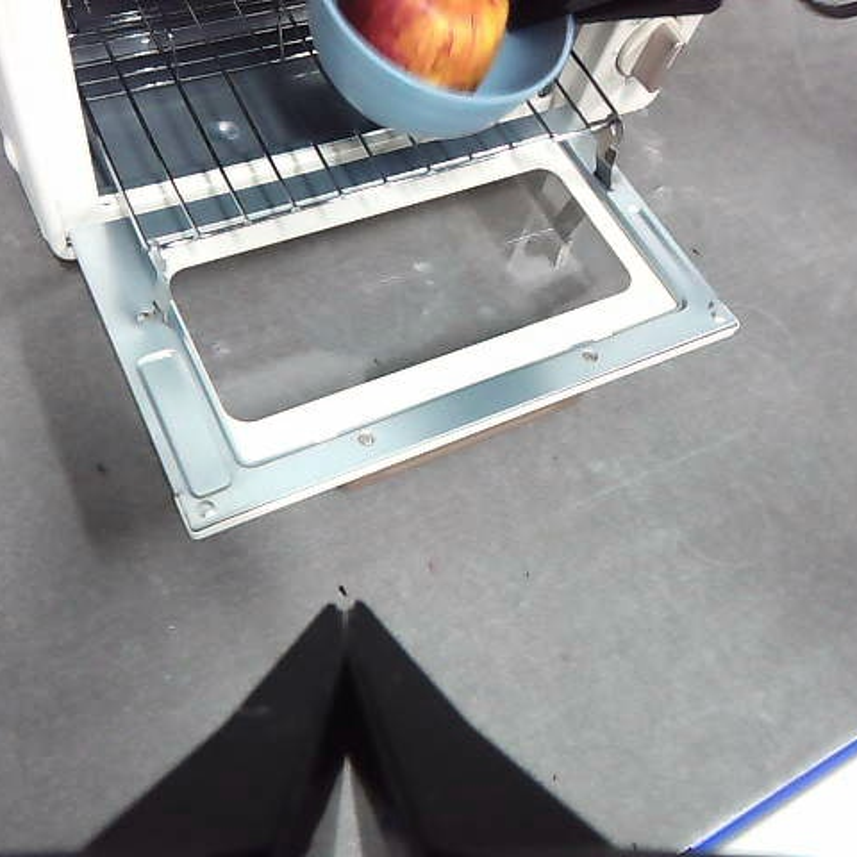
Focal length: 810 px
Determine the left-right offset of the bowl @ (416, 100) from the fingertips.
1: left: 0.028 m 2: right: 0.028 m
2
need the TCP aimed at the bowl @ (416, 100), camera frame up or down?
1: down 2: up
2
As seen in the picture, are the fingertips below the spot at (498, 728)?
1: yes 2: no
2
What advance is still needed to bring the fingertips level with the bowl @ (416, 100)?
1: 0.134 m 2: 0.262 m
2
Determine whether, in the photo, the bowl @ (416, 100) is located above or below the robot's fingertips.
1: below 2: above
2
